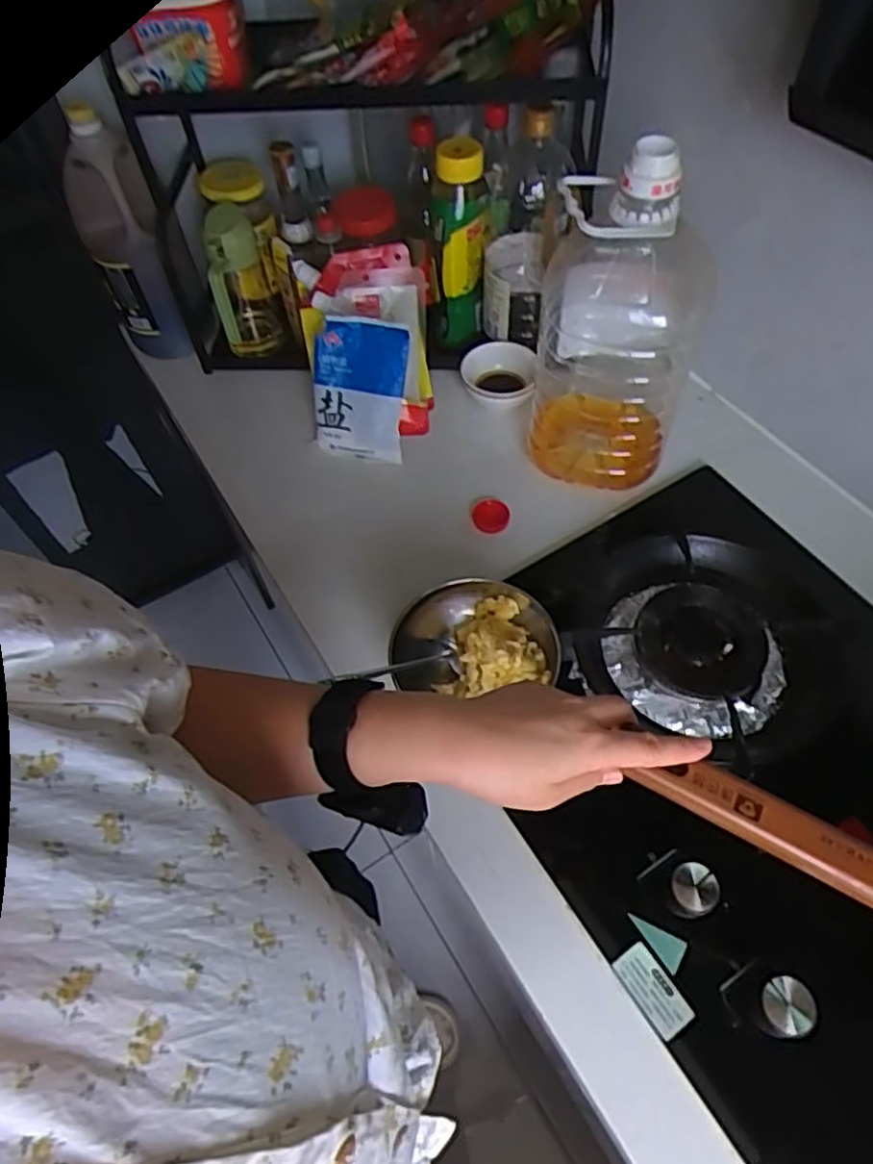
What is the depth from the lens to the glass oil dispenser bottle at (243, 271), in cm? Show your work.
Opposite edges: (214, 204), (262, 358)
True size across the line of sight ≈ 22.0 cm
Size in the image = √((262 − 214)² + (358 − 204)²) = 161 px
Focal length ≈ 690 px
Depth = focal length × true size / size in the image = 690 × 22.0 / 161 = 94.3 cm
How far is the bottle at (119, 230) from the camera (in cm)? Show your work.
Opposite edges: (75, 102), (162, 358)
True size across the line of sight ≈ 34.8 cm
Size in the image = √((162 − 75)² + (358 − 102)²) = 270 px
Depth = focal length × true size / size in the image = 690 × 34.8 / 270 = 88.9 cm
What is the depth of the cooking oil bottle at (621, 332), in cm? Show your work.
Opposite edges: (653, 133), (595, 488)
True size across the line of sight ≈ 36.7 cm
Size in the image = √((653 − 595)² + (488 − 133)²) = 360 px
Depth = focal length × true size / size in the image = 690 × 36.7 / 360 = 70.3 cm
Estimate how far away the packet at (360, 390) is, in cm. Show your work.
Opposite edges: (362, 318), (362, 459)
True size across the line of sight ≈ 17.1 cm
Size in the image = 459 − 318 = 141 px
Depth = focal length × true size / size in the image = 690 × 17.1 / 141 = 83.7 cm
